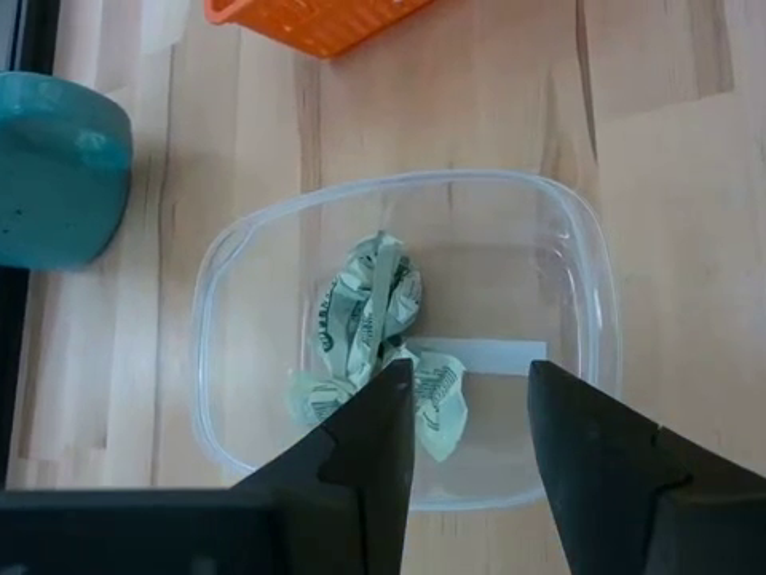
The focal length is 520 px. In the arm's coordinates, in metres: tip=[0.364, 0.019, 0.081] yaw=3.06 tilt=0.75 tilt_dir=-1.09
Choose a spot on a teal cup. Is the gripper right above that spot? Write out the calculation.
Teal cup: pixel (23, 152)
Where the gripper would land: (554, 401)
Offset right in the picture ~ -0.226 m
Offset up in the picture ~ 0.117 m
Picture right, in the arm's axes = (cos(yaw), sin(yaw)) = (cos(3.06), sin(3.06)) = (-0.997, 0.082)
Picture up, in the arm's axes = (-sin(yaw), cos(yaw)) = (-0.082, -0.997)
Move = offset right * picture right + offset up * picture up = -0.226 * (-0.997, 0.082) + 0.117 * (-0.082, -0.997) = (0.216, -0.135) m
Target = tip + move = (0.364, 0.019) + (0.216, -0.135) = (0.580, -0.116) m
Length of the move = sqrt(0.216**2 + (-0.135)**2) = 0.255 m
Lined up (within 0.02 m)? 0.255 >= 0.02, so no
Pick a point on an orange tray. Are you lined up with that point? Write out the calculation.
Orange tray: pixel (319, 26)
Where the gripper would land: (554, 401)
Offset right in the picture ~ -0.078 m
Offset up in the picture ~ 0.152 m
Picture right, in the arm's axes = (cos(yaw), sin(yaw)) = (cos(3.06), sin(3.06)) = (-0.997, 0.082)
Picture up, in the arm's axes = (-sin(yaw), cos(yaw)) = (-0.082, -0.997)
Move = offset right * picture right + offset up * picture up = -0.078 * (-0.997, 0.082) + 0.152 * (-0.082, -0.997) = (0.065, -0.158) m
Target = tip + move = (0.364, 0.019) + (0.065, -0.158) = (0.429, -0.139) m
Length of the move = sqrt(0.065**2 + (-0.158)**2) = 0.171 m
Lined up (within 0.02 m)? 0.171 >= 0.02, so no
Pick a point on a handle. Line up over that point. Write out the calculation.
Handle: pixel (35, 106)
Where the gripper would land: (554, 401)
Offset right in the picture ~ -0.202 m
Offset up in the picture ~ 0.129 m
Picture right, in the arm's axes = (cos(yaw), sin(yaw)) = (cos(3.06), sin(3.06)) = (-0.997, 0.082)
Picture up, in the arm's axes = (-sin(yaw), cos(yaw)) = (-0.082, -0.997)
Move = offset right * picture right + offset up * picture up = -0.202 * (-0.997, 0.082) + 0.129 * (-0.082, -0.997) = (0.191, -0.145) m
Target = tip + move = (0.364, 0.019) + (0.191, -0.145) = (0.555, -0.126) m
Length of the move = sqrt(0.191**2 + (-0.145)**2) = 0.240 m
Already lined up (within 0.02 m)? 0.240 >= 0.02, so no
